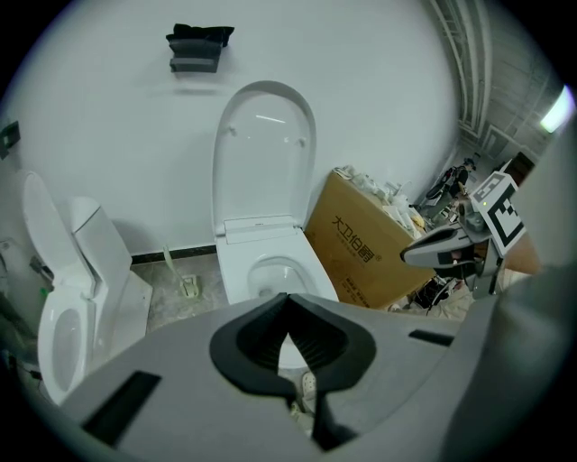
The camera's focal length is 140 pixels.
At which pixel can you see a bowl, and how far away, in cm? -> <270, 271>, 62.7 cm
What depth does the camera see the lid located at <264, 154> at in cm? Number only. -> 43.6
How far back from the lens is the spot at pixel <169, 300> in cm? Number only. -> 59.7
